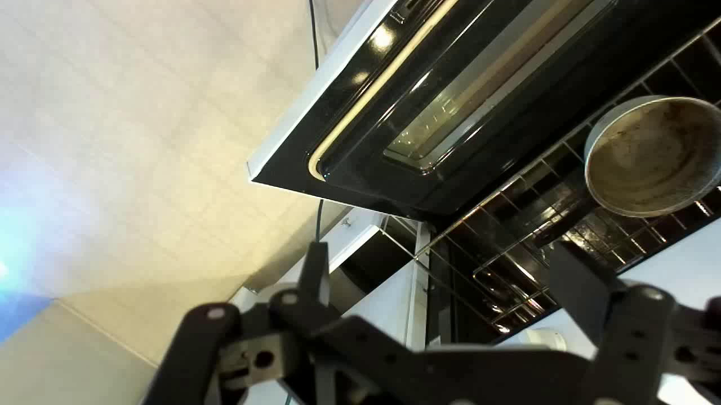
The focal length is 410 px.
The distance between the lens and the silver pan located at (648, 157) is 579 mm.
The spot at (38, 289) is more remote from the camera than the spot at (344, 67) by 1371 mm.
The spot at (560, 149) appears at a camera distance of 662 mm.
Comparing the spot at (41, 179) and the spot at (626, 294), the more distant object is the spot at (41, 179).
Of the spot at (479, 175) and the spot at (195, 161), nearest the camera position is the spot at (479, 175).
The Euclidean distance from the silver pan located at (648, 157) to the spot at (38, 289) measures 2392 mm.
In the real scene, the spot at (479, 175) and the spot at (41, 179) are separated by 1657 mm, point to point.
